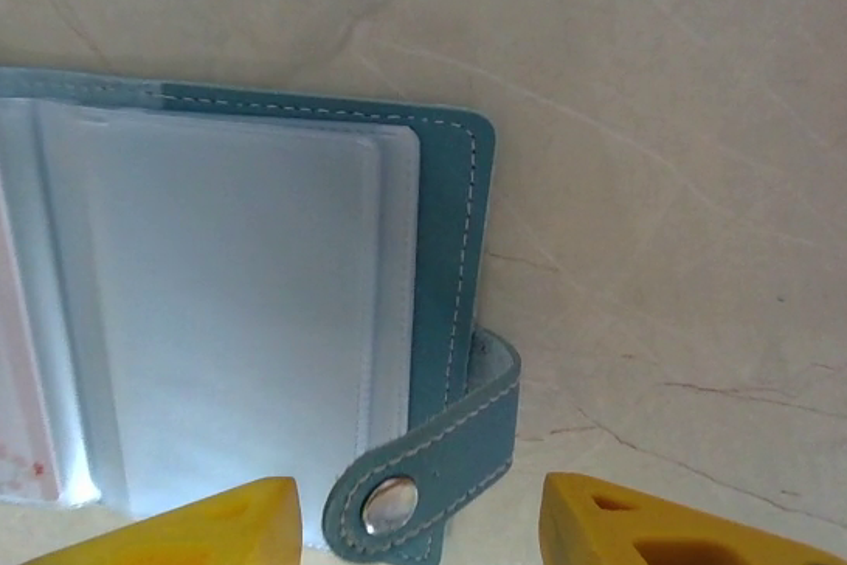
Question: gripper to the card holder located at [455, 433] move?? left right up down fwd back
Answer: 0.6 cm to the right, 0.6 cm up, 1.1 cm forward

